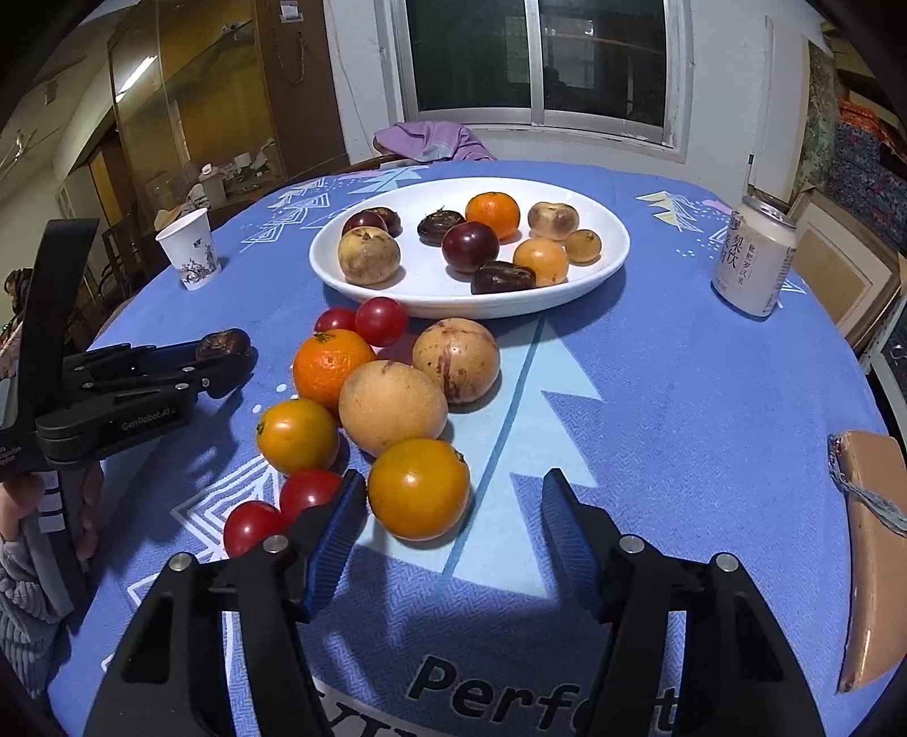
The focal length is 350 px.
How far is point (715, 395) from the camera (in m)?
0.164
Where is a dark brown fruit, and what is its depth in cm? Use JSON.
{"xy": [496, 277], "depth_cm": 19.3}
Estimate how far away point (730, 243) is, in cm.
19.7
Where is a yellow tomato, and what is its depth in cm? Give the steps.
Pixel: (420, 479)
Edges: (418, 438), (418, 541)
Span in pixels = 541 − 438 = 103 px
Actual span ≈ 3.7 cm
Depth = focal length × actual span / span in pixels = 350 × 3.7 / 103 = 12.6 cm
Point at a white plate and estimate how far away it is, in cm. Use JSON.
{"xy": [423, 282], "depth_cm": 24.2}
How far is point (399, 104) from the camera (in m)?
1.098
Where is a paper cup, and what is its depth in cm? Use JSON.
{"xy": [187, 241], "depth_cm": 27.7}
